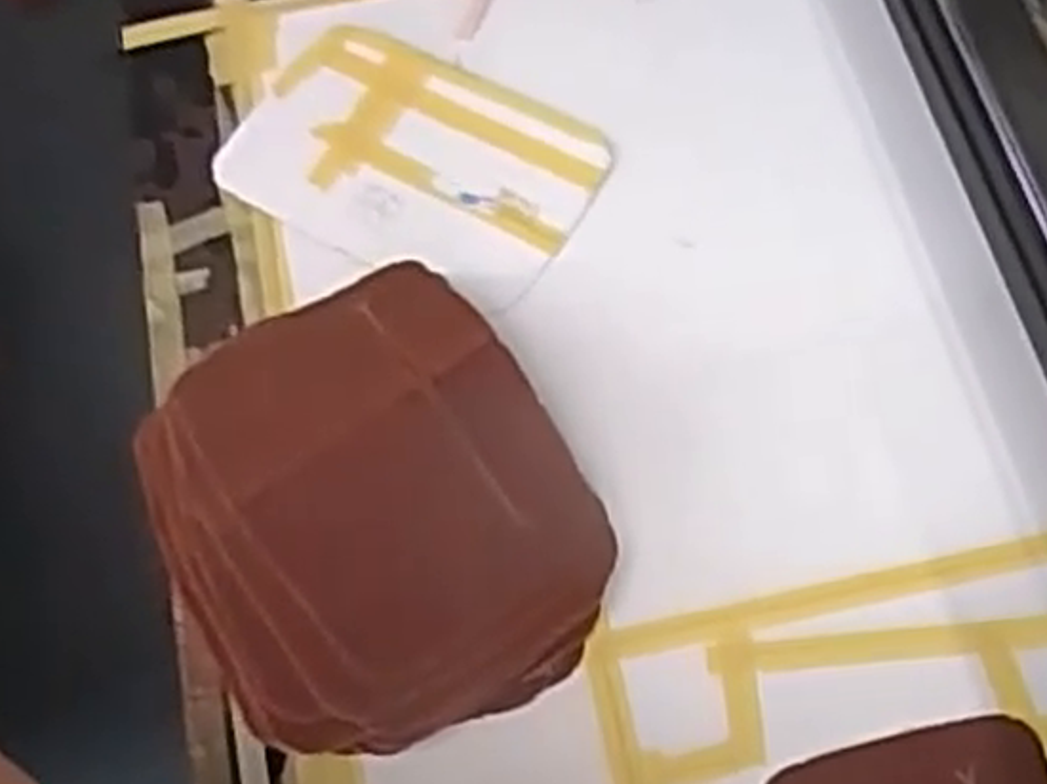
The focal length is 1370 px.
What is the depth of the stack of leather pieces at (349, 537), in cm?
63.0
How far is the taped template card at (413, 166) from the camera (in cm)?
76.3
